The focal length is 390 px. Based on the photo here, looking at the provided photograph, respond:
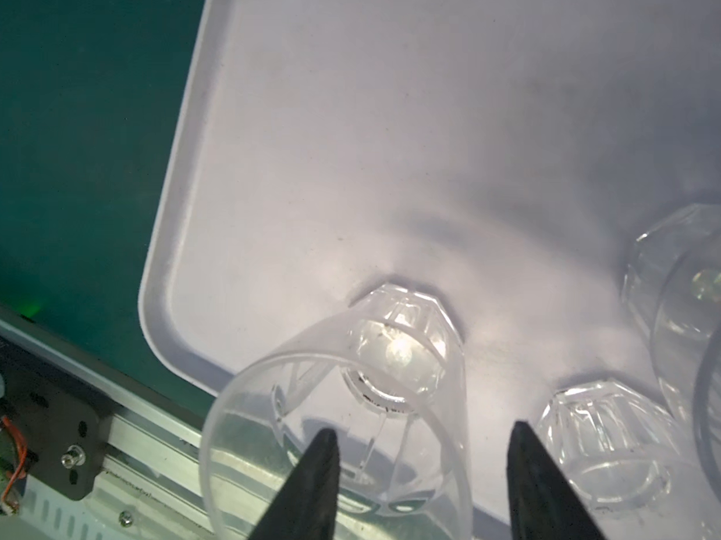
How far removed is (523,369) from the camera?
0.609 ft

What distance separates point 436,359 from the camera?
196 millimetres

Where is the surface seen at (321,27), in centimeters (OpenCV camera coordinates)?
(-1.7, -10.7, 17.8)

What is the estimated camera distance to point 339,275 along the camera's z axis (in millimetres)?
205

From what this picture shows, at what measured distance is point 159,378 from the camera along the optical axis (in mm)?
264

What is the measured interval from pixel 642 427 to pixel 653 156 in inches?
4.57

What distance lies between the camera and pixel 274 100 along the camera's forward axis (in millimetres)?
194

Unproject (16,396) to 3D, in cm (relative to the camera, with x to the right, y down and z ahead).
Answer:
(-20.9, 7.1, 28.8)

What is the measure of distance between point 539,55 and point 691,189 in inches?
3.23

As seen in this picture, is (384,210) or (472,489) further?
(472,489)

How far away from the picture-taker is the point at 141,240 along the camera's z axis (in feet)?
0.803

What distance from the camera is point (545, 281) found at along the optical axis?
0.565 ft

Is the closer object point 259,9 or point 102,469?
point 259,9

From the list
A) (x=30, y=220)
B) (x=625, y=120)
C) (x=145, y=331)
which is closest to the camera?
(x=625, y=120)

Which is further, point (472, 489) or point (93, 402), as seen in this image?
point (93, 402)

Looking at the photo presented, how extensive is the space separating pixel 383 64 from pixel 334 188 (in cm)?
5.9

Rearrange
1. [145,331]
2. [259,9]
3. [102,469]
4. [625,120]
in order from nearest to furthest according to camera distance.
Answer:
[625,120] → [259,9] → [145,331] → [102,469]

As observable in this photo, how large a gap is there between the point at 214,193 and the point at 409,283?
112 millimetres

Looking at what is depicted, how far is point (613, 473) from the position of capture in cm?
18.3

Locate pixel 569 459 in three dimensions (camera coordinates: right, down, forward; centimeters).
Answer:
(10.2, 8.5, 18.7)

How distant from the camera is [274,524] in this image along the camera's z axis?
0.073 metres

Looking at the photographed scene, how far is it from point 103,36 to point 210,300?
14.5 cm

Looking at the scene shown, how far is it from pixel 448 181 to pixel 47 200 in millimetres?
241
